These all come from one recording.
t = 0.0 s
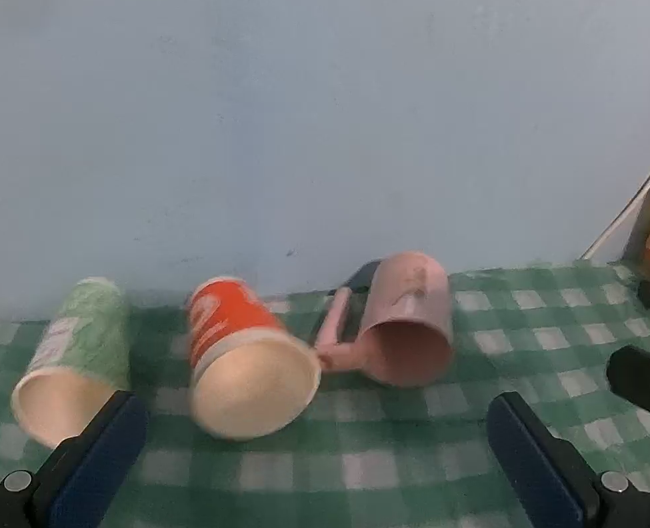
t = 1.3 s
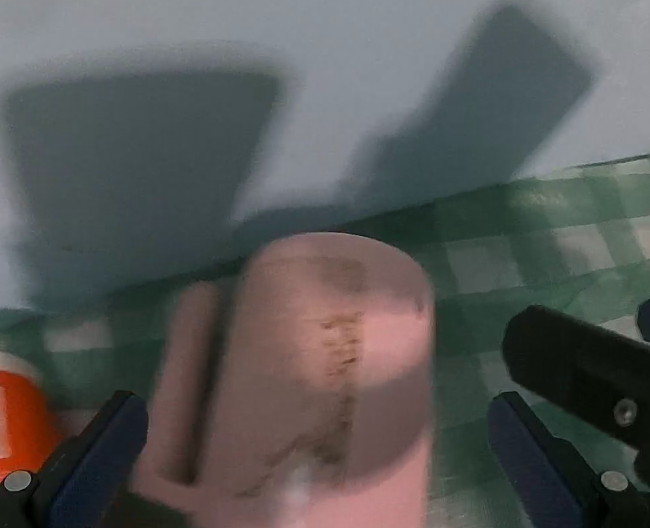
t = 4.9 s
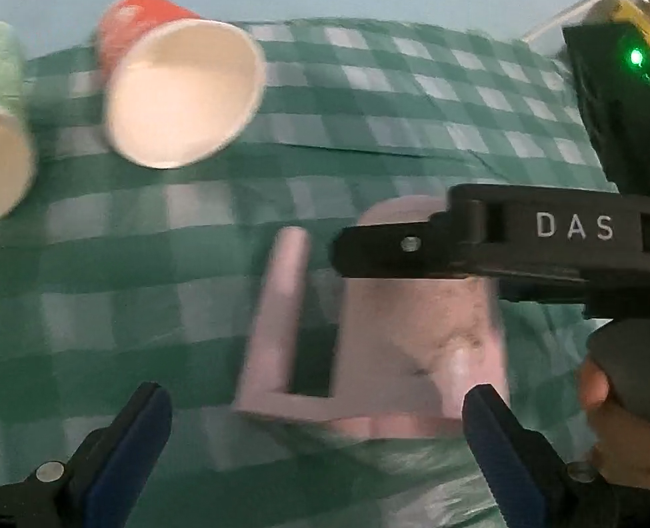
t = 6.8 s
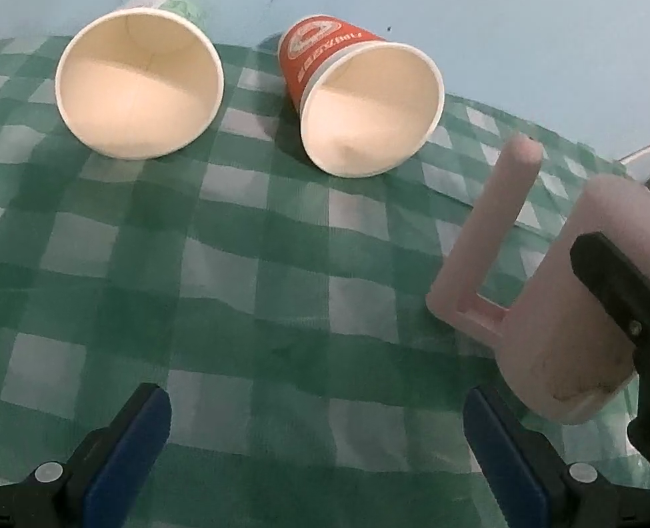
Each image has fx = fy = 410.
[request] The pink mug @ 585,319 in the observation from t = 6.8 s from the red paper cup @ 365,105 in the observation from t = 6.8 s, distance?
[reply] about 18.8 centimetres
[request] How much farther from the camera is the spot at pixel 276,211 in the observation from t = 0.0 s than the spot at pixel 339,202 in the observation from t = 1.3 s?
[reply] 16.3 centimetres
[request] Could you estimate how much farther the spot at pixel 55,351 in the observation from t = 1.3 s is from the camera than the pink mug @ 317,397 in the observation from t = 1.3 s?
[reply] about 7.4 centimetres
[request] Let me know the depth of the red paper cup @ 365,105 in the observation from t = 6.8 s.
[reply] about 25.4 centimetres
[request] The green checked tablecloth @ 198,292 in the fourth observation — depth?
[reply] about 17.1 centimetres
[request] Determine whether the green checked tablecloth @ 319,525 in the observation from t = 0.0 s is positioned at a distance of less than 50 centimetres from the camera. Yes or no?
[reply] yes
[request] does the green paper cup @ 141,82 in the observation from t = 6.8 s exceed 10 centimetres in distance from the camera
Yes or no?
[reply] yes
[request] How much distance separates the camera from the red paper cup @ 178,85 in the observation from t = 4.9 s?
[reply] about 22.2 centimetres
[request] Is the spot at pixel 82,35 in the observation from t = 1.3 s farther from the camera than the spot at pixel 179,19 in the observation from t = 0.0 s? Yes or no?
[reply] no
